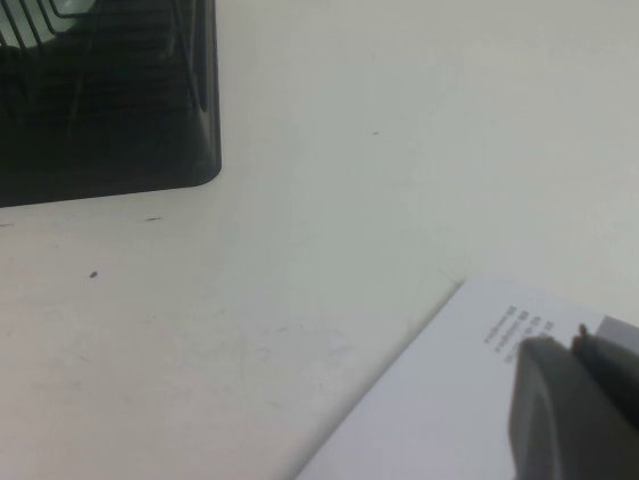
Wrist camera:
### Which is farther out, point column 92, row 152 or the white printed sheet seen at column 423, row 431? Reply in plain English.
Depth comparison of point column 92, row 152 and the white printed sheet seen at column 423, row 431: the farther is point column 92, row 152.

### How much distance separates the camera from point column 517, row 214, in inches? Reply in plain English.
Relative to the camera, point column 517, row 214 sits at a depth of 14.0 inches.

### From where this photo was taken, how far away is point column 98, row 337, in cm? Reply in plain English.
The depth of point column 98, row 337 is 29.9 centimetres.

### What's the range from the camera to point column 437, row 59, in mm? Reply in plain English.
Point column 437, row 59 is at a depth of 469 millimetres.

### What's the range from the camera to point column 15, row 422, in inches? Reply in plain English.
From the lens, point column 15, row 422 is about 10.5 inches away.

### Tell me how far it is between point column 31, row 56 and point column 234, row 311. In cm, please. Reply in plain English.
The real-world distance between point column 31, row 56 and point column 234, row 311 is approximately 23.7 centimetres.

